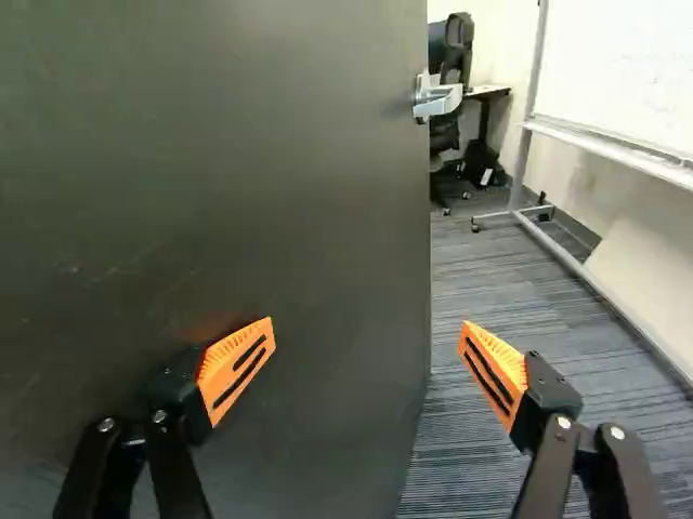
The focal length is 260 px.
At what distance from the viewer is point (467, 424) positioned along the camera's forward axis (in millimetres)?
915

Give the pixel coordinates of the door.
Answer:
(229, 174)

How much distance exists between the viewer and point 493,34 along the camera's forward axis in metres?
2.241

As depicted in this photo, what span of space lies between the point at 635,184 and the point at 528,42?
4.556 ft

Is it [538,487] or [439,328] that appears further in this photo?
[439,328]

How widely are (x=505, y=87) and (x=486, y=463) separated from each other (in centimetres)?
263.9

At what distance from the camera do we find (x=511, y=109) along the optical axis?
2.145 meters

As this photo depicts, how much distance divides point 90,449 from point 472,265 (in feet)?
5.594

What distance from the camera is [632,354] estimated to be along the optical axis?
0.990 m

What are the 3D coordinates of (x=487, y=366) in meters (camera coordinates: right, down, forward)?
(0.074, 0.053, 0.143)

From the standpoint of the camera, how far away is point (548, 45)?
122.6cm

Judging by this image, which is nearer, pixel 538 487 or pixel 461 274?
pixel 538 487

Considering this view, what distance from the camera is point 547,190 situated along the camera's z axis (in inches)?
72.41

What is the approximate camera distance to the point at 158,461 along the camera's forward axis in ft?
0.291

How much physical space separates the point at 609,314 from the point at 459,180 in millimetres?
1921

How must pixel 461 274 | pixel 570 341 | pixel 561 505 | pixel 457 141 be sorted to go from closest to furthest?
pixel 561 505 → pixel 570 341 → pixel 461 274 → pixel 457 141

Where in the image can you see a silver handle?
(435,100)

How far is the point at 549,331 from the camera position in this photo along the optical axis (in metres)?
1.141

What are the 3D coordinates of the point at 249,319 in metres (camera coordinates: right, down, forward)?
(-0.073, 0.033, 0.179)
